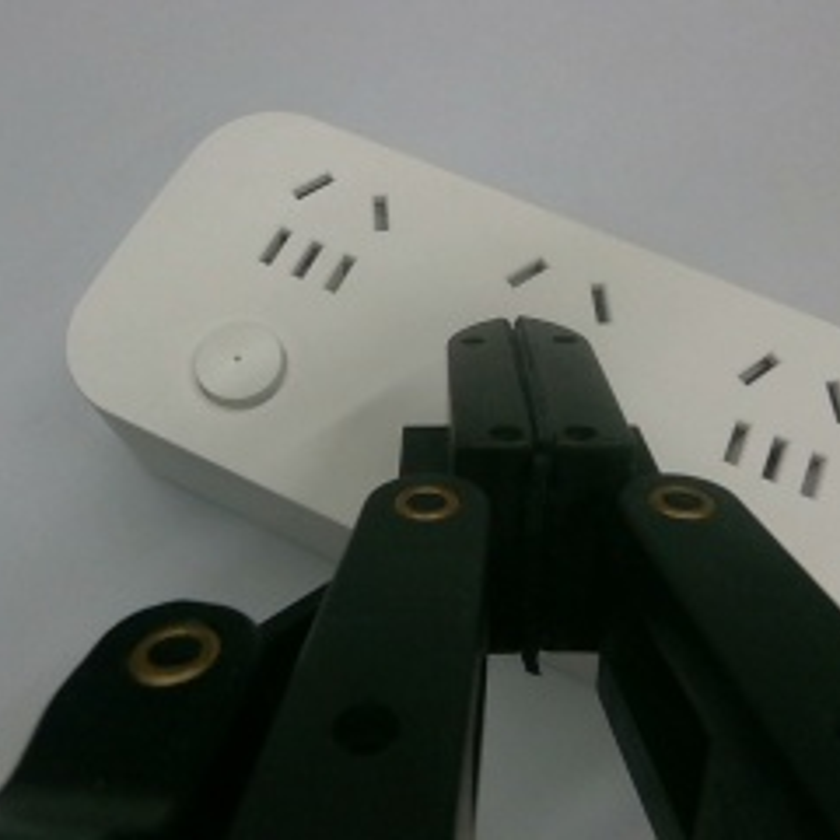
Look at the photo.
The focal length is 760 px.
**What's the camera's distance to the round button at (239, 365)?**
It's roughly 12 cm from the lens.

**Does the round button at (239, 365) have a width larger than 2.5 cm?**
no

